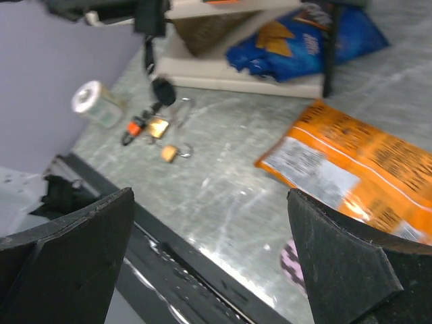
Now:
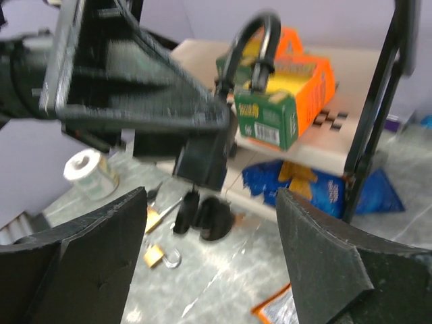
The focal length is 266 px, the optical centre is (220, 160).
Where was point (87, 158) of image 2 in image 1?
[90, 90]
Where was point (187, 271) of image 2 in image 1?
[199, 156]
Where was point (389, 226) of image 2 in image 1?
[373, 64]
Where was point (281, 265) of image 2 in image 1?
[276, 127]
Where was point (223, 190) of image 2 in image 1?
[213, 80]
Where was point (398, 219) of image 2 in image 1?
[383, 55]
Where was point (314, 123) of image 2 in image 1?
out of view
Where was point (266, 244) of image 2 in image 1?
[261, 115]
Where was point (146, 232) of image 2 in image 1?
[158, 137]
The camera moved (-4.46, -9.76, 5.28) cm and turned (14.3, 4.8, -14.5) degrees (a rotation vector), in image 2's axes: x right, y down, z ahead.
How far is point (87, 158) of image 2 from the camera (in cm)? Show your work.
Match in image 1: (90, 90)
Lens distortion: small
Corrected for the turn = (90, 90) rotated by (-14.3, -4.8, 14.5) degrees = (82, 123)
Parallax in y = 123 - 158 = -35 px
Pixels from centre = 123 - 160 = -37 px
Depth = (focal length * move down - pixels from centre * move ahead) / parallax = (266 * (-9.76) - (-37) * 5.28) / (-35) = (-2596.16 - (-195.36)) / (-35) = -2400.8 / (-35) = 68.6 cm
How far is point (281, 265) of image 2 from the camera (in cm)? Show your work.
Match in image 1: (276, 127)
Lens distortion: small
Corrected for the turn = (276, 127) rotated by (-14.3, -4.8, 14.5) degrees = (252, 205)
Parallax in y = 205 - 265 = -60 px
Pixels from centre = 205 - 160 = 45 px
Depth = (focal length * move down - pixels from centre * move ahead) / parallax = (266 * (-9.76) - 45 * 5.28) / (-60) = (-2596.16 - 237.6) / (-60) = -2833.76 / (-60) = 47.2 cm
